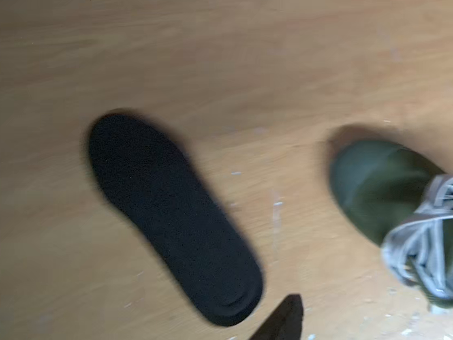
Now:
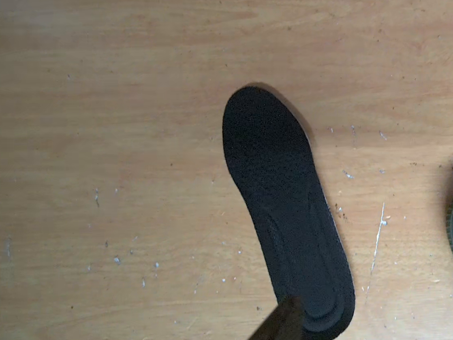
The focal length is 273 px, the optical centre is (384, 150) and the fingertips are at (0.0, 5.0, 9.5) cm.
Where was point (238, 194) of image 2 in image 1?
[125, 221]
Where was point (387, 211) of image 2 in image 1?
[279, 193]
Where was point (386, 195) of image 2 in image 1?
[275, 180]
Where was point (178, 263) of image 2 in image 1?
[70, 307]
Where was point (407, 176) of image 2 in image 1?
[291, 158]
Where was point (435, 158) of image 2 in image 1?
[312, 136]
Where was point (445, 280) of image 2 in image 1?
[342, 233]
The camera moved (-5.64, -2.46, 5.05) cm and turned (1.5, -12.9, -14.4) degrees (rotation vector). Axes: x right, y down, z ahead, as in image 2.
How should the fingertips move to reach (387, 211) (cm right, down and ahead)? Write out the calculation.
In image 1: (279, 193)
Lens distortion: small
Corrected for the turn = (279, 193) rotated by (-1.5, 12.9, 14.4) degrees = (337, 179)
Shift in x = 337 - 387 = -50 px
Pixels from centre = 337 - 384 = -47 px
Depth = (focal length * move right - pixels from centre * move ahead) / shift = (273 * (-5.64) - (-47) * 5.05) / (-50) = (-1539.72 - (-237.35)) / (-50) = -1302.37 / (-50) = 26.0 cm
Right of the camera ≈ 0.3 cm
Down from the camera ≈ 5.4 cm
From the fingertips = (right, down, depth) - fingertips = (0.3, 5.4, 26.0) - (0.0, 5.0, 9.5) = (0.3, 0.4, 16.5) cm
Would the fingertips close on that exact spot? no
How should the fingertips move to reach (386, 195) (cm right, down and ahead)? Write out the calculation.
In image 1: (275, 180)
Lens distortion: small
Corrected for the turn = (275, 180) rotated by (-1.5, 12.9, 14.4) degrees = (336, 166)
Shift in x = 336 - 386 = -50 px
Pixels from centre = 336 - 384 = -48 px
Depth = (focal length * move right - pixels from centre * move ahead) / shift = (273 * (-5.64) - (-48) * 5.05) / (-50) = (-1539.72 - (-242.4)) / (-50) = -1297.32 / (-50) = 25.9 cm
Right of the camera ≈ 0.2 cm
Down from the camera ≈ 4.0 cm
From the fingertips = (right, down, depth) - fingertips = (0.2, 4.0, 25.9) - (0.0, 5.0, 9.5) = (0.2, -1.0, 16.4) cm
Would the fingertips close on that exact spot? no
